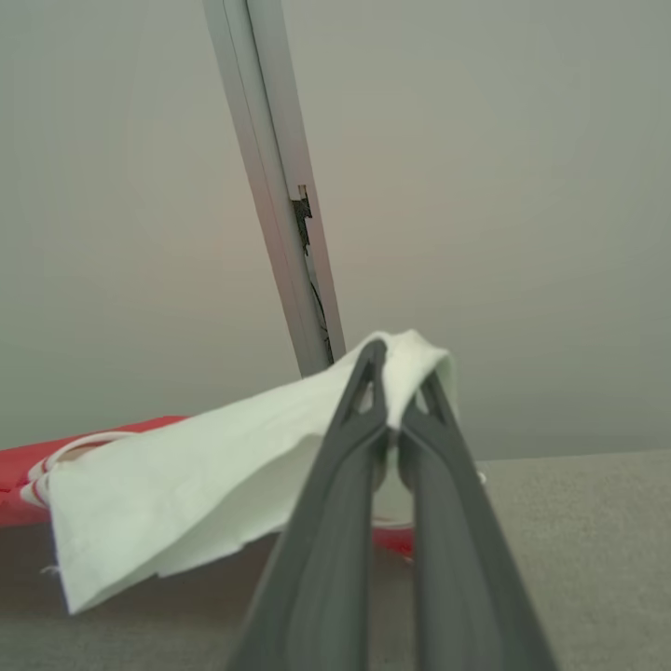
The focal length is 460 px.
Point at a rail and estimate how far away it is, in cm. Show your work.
Pixel: (276, 187)
Edge pixels: (252, 188), (313, 175)
Apparent span = √((313 − 252)² + (188 − 175)²) = 62 px
True span ≈ 6.7 cm
Depth = focal length × true span ÷ apparent span = 460 × 6.7 ÷ 62 = 49.7 cm
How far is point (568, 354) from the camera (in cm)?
53.1
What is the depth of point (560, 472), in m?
0.323
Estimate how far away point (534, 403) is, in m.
0.566
